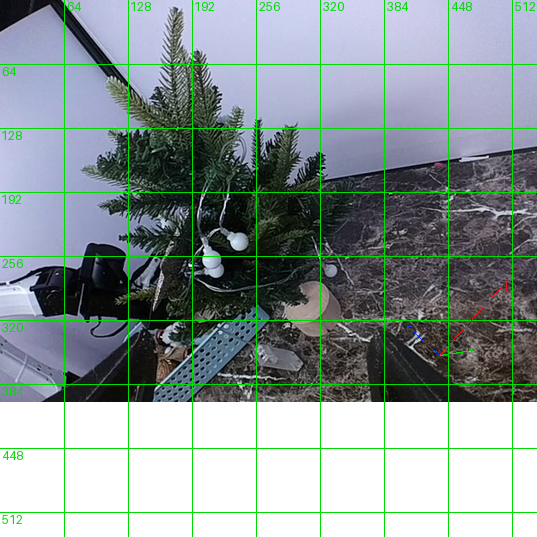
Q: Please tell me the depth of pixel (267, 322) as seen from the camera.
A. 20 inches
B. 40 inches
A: A. 20 inches
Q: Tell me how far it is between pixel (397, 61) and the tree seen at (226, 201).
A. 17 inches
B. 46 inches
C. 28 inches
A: A. 17 inches
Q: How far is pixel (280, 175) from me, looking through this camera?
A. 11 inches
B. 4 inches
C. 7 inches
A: A. 11 inches
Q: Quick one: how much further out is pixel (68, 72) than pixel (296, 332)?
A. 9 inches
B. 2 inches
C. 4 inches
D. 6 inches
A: A. 9 inches
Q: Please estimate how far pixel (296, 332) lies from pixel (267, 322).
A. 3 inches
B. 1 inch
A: A. 3 inches
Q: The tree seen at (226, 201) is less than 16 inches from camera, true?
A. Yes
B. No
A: A. Yes
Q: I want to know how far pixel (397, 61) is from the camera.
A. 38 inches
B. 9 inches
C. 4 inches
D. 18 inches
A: D. 18 inches
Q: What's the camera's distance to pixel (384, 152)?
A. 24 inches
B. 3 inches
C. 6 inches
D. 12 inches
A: A. 24 inches
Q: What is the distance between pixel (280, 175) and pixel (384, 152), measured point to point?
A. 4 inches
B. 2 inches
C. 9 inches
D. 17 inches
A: D. 17 inches
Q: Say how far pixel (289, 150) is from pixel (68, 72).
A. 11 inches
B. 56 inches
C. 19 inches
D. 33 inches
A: D. 33 inches
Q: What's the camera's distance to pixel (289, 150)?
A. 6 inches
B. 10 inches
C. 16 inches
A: B. 10 inches
